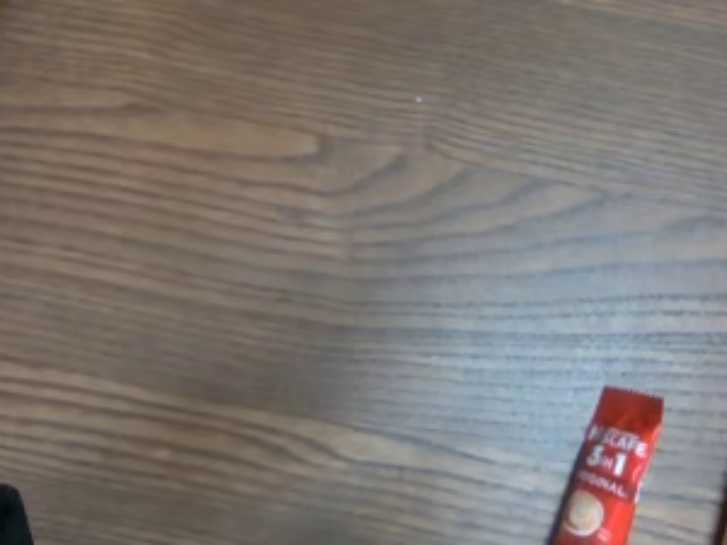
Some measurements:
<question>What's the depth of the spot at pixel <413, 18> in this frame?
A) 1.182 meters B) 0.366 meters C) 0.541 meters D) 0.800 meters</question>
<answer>B</answer>
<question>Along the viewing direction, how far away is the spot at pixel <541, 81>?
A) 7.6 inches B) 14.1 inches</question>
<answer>B</answer>
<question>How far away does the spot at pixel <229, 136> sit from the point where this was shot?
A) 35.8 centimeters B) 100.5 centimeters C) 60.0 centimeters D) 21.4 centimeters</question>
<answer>A</answer>
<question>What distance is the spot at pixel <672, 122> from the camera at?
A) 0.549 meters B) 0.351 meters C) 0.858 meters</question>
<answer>B</answer>
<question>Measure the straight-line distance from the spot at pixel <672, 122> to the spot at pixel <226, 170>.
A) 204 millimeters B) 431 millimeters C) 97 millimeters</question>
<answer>A</answer>
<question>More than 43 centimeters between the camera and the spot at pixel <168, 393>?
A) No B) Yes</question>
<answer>A</answer>
